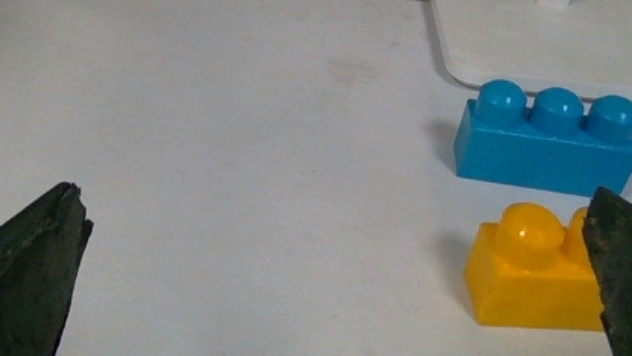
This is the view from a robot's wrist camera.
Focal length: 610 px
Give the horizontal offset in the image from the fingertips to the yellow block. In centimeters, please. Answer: right 10.2
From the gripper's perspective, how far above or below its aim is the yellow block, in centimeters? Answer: down 12.8
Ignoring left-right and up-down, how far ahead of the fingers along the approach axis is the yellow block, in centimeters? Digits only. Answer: 10.8
